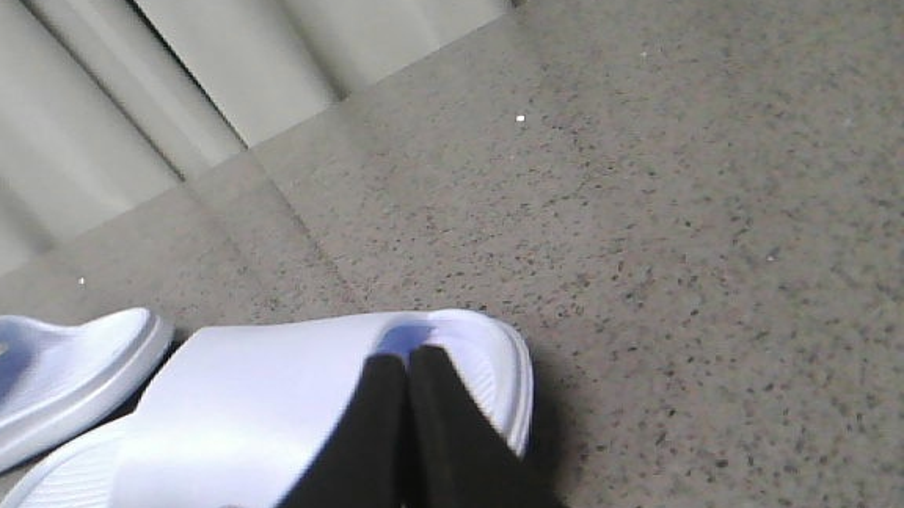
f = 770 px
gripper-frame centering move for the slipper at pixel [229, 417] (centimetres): 5.4 to the left, 7.5 down
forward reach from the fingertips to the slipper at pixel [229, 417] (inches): 4.0
